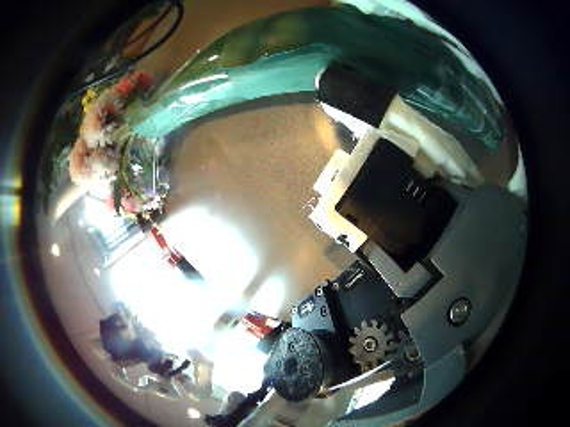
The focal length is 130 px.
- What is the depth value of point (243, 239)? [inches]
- 6.6 inches
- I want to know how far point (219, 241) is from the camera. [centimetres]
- 20.6 centimetres
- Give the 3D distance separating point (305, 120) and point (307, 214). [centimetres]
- 6.8 centimetres
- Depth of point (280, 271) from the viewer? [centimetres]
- 16.5 centimetres
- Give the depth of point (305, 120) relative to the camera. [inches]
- 2.8 inches
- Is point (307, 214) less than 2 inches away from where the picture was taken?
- no
